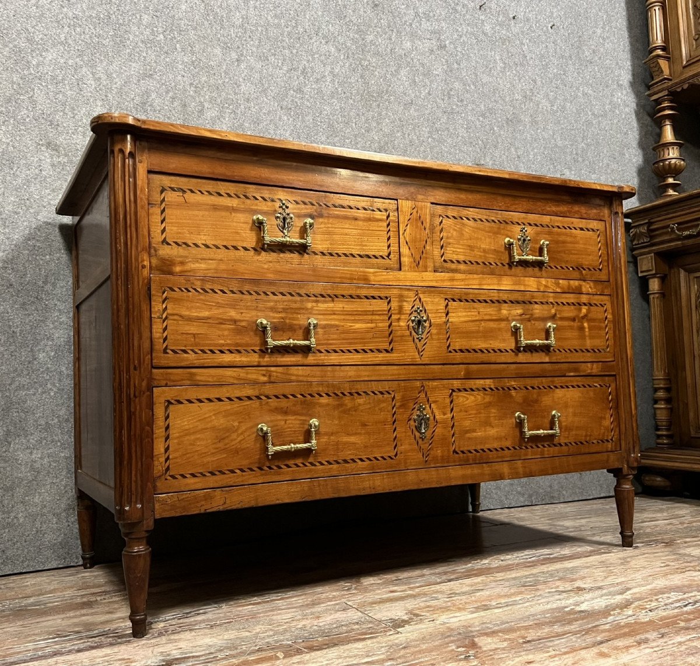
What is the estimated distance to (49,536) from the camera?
158 cm

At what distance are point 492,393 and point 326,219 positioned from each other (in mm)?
511

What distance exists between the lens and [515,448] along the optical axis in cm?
149

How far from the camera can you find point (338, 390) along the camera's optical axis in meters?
1.31

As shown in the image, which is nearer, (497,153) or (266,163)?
(266,163)

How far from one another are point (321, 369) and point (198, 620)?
0.49 meters

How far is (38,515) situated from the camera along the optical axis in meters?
1.58

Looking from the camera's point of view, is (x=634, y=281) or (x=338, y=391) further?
(x=634, y=281)

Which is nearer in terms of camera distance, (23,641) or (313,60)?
(23,641)

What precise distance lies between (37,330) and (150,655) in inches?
34.5

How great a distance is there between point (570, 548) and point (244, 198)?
1.09 meters

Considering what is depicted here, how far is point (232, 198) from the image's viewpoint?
125 cm

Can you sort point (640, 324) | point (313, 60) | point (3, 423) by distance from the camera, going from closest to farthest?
point (3, 423) < point (313, 60) < point (640, 324)

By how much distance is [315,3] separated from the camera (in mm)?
1997

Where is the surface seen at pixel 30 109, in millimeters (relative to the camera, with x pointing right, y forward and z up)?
(-760, 1628, 531)

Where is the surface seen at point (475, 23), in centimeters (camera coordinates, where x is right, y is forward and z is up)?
(41, 225, 102)

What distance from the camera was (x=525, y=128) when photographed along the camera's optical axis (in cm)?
229

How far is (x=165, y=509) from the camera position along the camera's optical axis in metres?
1.15

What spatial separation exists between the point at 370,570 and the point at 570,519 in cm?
77

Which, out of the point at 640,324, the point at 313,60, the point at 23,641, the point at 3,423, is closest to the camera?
the point at 23,641

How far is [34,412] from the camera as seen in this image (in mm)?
1594

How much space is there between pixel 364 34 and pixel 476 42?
415mm

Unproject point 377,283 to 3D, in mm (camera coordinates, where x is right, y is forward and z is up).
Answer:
(55, 1368, 99)
